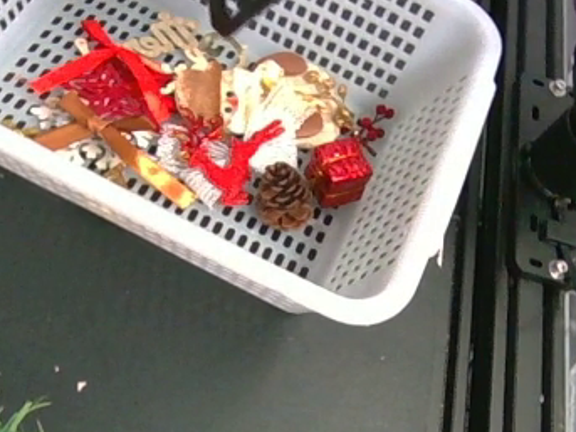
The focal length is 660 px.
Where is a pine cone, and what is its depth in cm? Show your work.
Location: (281, 194)
Edges: (259, 175), (306, 221)
Size in pixels = sqrt((306 - 259)^2 + (221 - 175)^2) = 66 px
Actual size ≈ 4.4 cm
Depth = focal length * actual size / size in pixels = 660 * 4.4 / 66 = 44.0 cm
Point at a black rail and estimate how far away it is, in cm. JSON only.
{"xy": [482, 387], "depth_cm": 46.1}
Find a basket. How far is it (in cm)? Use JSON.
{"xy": [424, 219], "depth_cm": 37.3}
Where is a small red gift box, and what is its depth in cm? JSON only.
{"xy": [341, 168], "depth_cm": 44.9}
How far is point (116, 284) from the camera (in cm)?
42.8
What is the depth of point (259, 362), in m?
0.43
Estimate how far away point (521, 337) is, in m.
0.48
